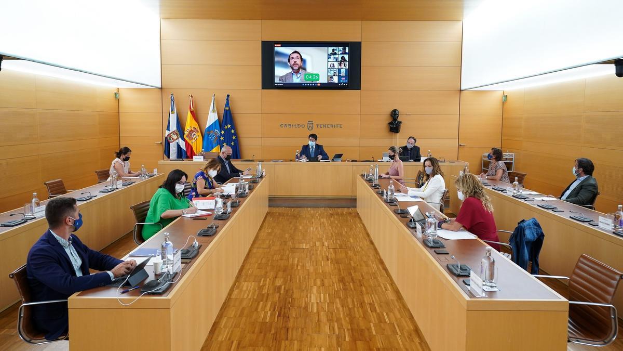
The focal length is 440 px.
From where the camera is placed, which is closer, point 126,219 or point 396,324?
point 396,324

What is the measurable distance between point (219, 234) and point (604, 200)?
688 cm

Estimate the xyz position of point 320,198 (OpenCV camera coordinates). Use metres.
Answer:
(0.19, 0.50, 9.69)

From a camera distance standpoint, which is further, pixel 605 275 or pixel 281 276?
pixel 281 276

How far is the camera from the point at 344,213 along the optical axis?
912 centimetres

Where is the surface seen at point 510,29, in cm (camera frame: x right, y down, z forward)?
(385, -281, 852)

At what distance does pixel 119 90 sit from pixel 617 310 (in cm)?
1090

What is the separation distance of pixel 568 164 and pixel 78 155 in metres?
10.1

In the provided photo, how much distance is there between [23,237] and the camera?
4.44 meters

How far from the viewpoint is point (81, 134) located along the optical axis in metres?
9.59

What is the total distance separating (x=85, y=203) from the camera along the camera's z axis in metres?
5.83

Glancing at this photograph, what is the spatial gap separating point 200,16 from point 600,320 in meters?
9.84

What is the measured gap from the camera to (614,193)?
734 centimetres

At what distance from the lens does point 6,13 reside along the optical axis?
19.0ft

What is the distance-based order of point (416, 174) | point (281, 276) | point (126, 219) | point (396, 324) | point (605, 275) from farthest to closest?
point (416, 174)
point (126, 219)
point (281, 276)
point (396, 324)
point (605, 275)

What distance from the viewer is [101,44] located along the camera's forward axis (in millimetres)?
8414

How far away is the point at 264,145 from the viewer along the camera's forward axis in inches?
435

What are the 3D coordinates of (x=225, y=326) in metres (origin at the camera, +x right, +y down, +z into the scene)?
(-0.78, 1.37, 3.99)

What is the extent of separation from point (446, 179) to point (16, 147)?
817 centimetres

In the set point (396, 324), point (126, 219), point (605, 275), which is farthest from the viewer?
point (126, 219)

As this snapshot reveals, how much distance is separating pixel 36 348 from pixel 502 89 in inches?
428

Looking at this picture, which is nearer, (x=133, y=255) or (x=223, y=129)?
(x=133, y=255)

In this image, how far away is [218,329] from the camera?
3.92 meters
